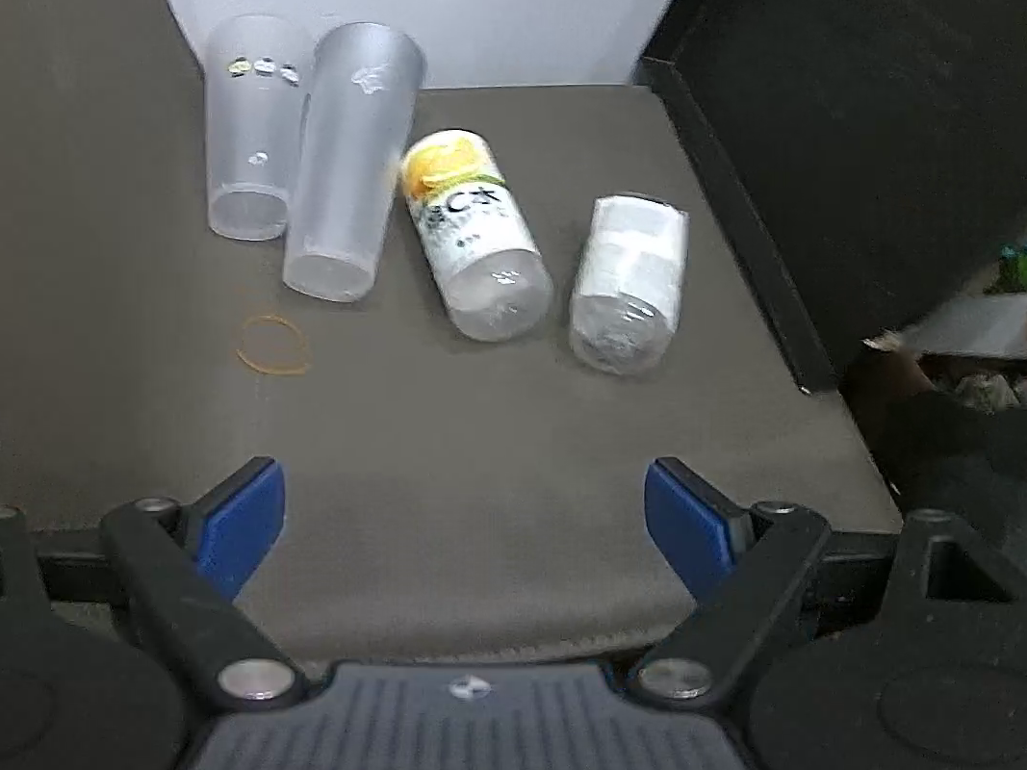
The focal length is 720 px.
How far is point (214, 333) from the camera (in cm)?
39.2
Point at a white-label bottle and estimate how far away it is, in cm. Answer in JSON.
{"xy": [628, 272], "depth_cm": 40.2}
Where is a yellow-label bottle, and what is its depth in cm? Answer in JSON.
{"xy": [474, 233], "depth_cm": 40.9}
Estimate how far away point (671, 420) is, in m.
0.414
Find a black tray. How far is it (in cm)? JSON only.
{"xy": [907, 89], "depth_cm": 38.6}
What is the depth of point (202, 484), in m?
0.337
